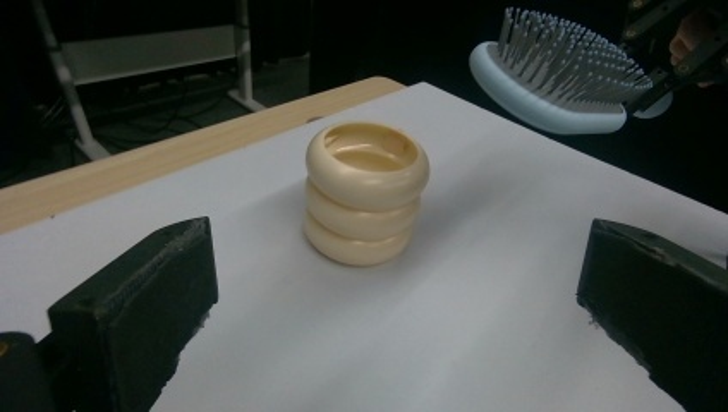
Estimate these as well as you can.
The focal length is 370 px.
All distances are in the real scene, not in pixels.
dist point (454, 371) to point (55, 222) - 13.9 inches.
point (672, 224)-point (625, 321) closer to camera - Point (625, 321).
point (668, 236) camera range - 17.4 inches.
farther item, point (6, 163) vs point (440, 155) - Point (6, 163).
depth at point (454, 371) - 10.7 inches.
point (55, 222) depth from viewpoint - 12.6 inches.
